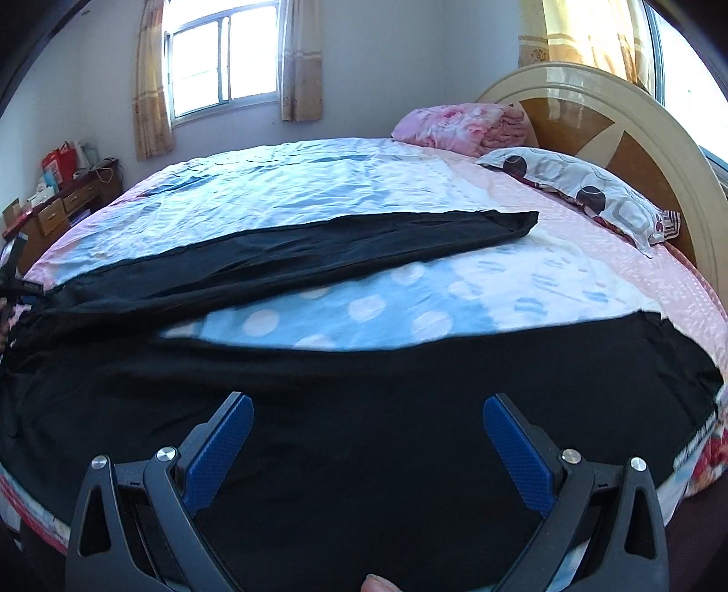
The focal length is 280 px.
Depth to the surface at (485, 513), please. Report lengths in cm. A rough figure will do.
About 11 centimeters
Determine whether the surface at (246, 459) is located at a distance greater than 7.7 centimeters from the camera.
Yes
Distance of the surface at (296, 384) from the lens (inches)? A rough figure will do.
About 7 inches
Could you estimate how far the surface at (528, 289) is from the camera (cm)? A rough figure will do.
About 23 centimeters
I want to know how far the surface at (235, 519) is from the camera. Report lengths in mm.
About 109 millimeters
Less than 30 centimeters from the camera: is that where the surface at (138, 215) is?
No
